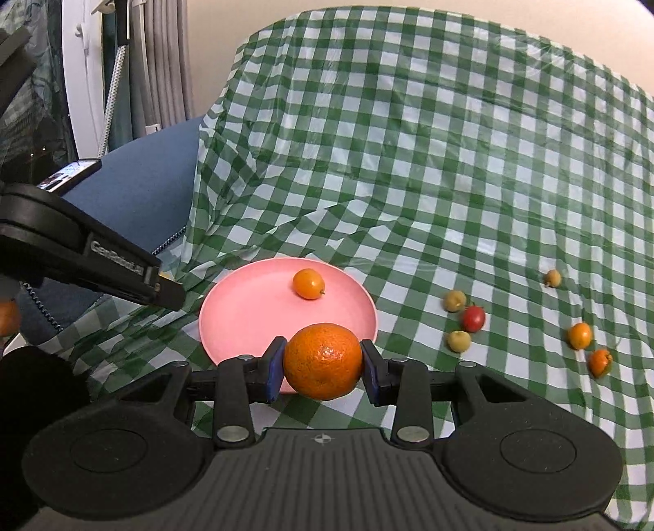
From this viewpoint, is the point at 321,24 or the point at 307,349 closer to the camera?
the point at 307,349

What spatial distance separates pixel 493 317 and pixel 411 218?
24.4 centimetres

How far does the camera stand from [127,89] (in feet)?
2.015

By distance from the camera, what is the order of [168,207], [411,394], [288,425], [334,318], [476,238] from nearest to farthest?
[411,394], [288,425], [334,318], [168,207], [476,238]

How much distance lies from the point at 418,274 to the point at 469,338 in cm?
13.8

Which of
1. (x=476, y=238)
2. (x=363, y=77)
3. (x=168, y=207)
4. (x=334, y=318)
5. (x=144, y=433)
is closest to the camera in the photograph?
(x=144, y=433)

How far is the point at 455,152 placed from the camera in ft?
1.697

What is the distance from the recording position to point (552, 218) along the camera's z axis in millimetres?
455

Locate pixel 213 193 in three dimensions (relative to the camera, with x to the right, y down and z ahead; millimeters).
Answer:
(-186, -133, 476)

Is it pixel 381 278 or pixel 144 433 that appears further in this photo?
pixel 381 278

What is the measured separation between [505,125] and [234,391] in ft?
2.124

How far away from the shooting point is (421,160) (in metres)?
0.538

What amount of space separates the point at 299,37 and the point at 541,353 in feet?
2.476

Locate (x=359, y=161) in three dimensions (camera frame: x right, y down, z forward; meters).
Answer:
(0.068, -0.219, 0.570)

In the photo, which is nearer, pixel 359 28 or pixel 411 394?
pixel 411 394

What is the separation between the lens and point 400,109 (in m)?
0.531

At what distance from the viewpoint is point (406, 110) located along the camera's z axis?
52.7 cm

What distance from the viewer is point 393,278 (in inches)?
16.81

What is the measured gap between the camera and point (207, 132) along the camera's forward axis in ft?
1.499

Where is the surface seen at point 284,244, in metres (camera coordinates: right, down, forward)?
(-0.063, -0.044, 0.471)

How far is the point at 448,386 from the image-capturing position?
0.088 meters

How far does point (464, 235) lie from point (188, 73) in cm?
102.6

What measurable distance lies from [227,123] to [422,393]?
0.582 m
